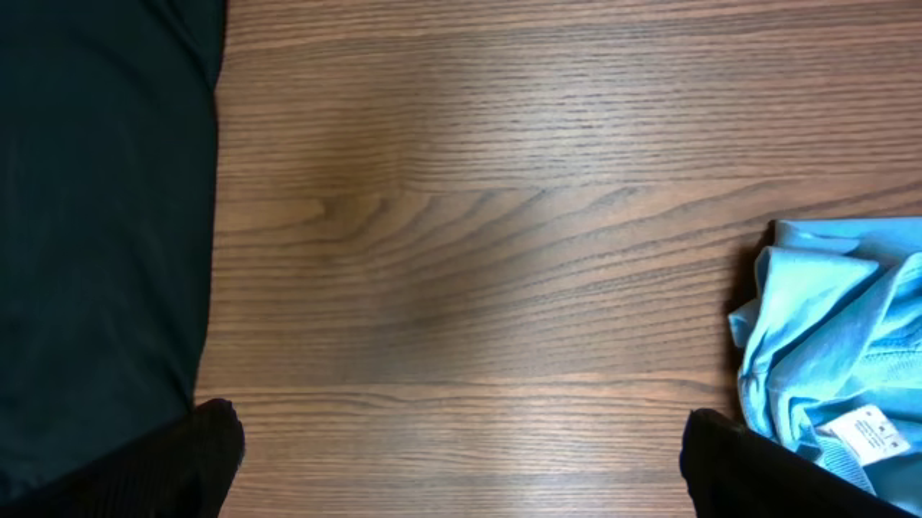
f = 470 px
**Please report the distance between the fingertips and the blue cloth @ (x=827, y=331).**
26.2 cm

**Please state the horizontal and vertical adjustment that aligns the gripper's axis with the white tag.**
right: 24.2 cm and down: 14.1 cm

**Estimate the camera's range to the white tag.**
28.0 cm

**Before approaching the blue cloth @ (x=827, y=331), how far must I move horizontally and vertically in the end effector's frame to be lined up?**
right: 20.5 cm and down: 7.7 cm

